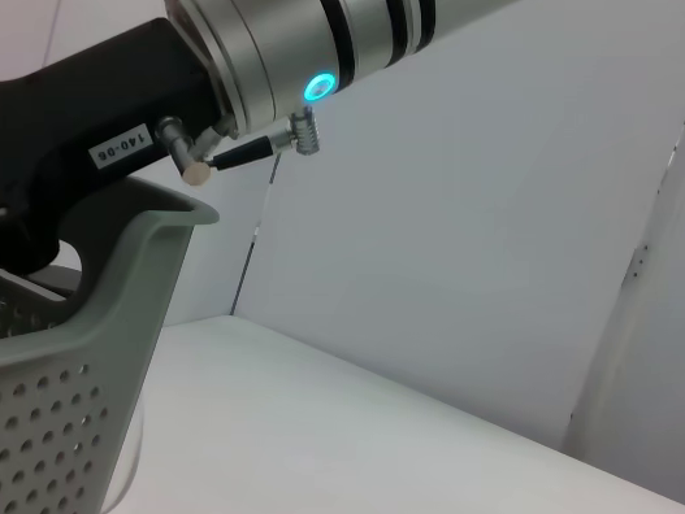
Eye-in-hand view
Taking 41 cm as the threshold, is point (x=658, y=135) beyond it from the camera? yes
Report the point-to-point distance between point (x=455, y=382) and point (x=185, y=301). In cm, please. 29.4
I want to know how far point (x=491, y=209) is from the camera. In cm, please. 82.2
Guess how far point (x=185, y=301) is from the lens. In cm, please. 79.8
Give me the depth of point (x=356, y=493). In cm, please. 54.5
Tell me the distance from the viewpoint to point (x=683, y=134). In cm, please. 78.1
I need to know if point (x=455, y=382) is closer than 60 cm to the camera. no
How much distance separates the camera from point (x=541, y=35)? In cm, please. 80.2
